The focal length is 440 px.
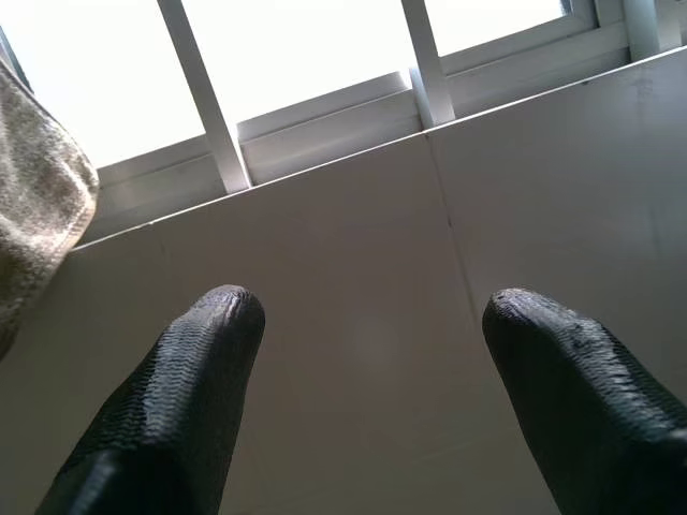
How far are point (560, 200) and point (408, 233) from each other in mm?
112

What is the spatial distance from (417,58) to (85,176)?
0.273m

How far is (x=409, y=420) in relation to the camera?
338 millimetres

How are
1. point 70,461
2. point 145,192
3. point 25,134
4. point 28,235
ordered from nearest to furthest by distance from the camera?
1. point 70,461
2. point 28,235
3. point 25,134
4. point 145,192

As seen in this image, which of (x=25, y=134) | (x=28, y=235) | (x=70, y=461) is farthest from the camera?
(x=25, y=134)

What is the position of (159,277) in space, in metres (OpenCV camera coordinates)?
(-0.129, 0.014, 0.301)

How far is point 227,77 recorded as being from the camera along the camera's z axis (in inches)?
14.78

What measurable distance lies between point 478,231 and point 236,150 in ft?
0.637

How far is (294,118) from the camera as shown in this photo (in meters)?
0.373

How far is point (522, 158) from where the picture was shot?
0.991 feet

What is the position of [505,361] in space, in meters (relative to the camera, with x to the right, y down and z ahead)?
(0.033, 0.022, 0.090)

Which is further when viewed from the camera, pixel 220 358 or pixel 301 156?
pixel 301 156

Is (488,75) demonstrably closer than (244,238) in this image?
No

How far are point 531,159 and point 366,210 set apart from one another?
12.0cm

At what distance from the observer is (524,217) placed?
1.019 ft

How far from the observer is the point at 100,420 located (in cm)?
6.1

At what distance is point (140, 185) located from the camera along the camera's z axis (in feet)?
1.207

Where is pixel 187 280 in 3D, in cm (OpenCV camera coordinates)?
(-11.1, 1.7, 30.3)

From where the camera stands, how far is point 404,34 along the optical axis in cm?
34.7

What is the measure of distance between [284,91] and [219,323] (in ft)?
1.118

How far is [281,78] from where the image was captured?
1.247ft

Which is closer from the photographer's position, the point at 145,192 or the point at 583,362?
the point at 583,362

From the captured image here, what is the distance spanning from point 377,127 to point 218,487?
0.340m
